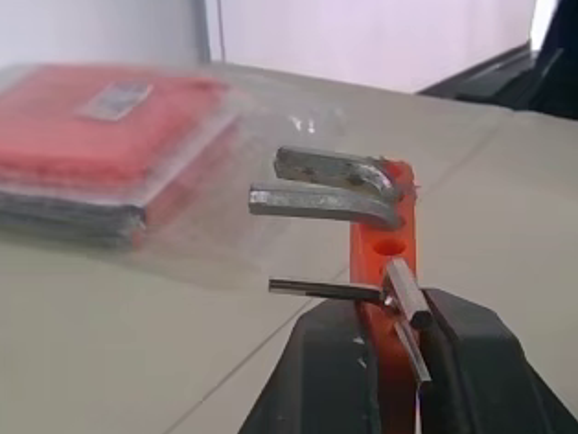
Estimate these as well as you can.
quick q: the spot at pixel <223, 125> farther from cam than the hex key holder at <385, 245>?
Yes
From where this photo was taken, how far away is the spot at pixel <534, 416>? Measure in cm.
6.5cm
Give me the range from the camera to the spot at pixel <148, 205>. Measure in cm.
46.4cm
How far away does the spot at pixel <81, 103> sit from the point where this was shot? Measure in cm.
55.2cm
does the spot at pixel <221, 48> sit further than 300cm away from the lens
No
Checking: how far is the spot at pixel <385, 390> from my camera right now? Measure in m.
0.081m
